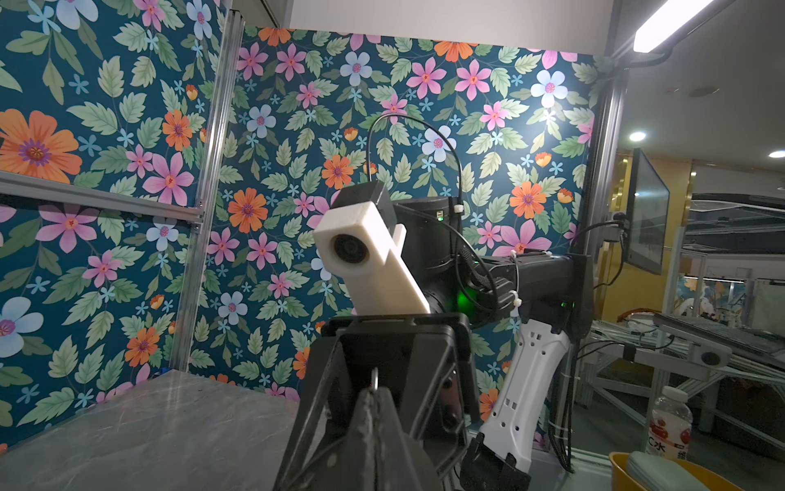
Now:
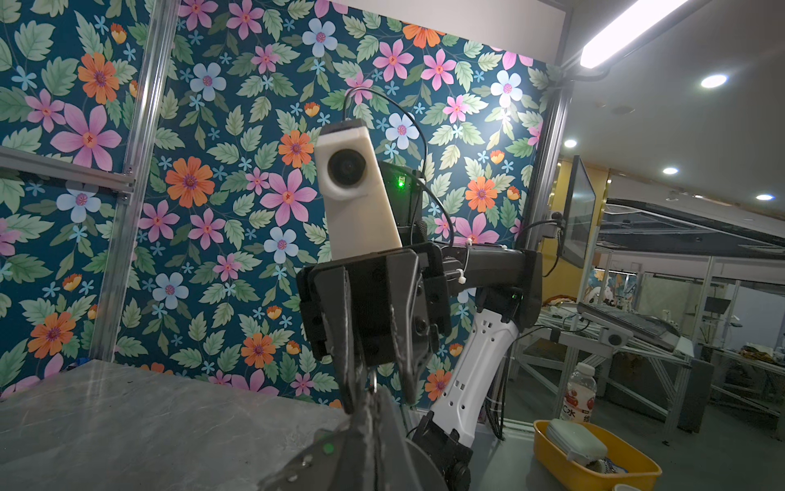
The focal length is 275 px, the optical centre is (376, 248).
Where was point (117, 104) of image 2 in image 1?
[190, 150]
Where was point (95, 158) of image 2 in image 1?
[174, 196]
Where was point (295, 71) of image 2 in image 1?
[335, 102]
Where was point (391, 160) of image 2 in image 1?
[428, 174]
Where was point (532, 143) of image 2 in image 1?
[583, 141]
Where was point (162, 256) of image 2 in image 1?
[226, 277]
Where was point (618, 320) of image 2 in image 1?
[711, 334]
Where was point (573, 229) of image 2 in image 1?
[640, 231]
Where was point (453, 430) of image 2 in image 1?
[508, 454]
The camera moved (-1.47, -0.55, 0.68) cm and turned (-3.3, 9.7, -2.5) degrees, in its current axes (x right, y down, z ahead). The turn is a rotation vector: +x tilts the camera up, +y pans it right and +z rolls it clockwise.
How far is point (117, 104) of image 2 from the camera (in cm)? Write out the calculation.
Same point in image 1: (190, 150)
Lens distortion: small, but non-square pixels can throw off triangulation
Depth ≈ 61.2 cm
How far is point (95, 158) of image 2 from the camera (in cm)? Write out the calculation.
Same point in image 1: (174, 196)
Lens distortion: small
Corrected for the turn = (174, 196) rotated by (3.3, -9.7, 2.5) degrees = (91, 158)
Disparity in x = 91 - 95 = -4 px, too small to triangulate
Depth ≈ 59.0 cm
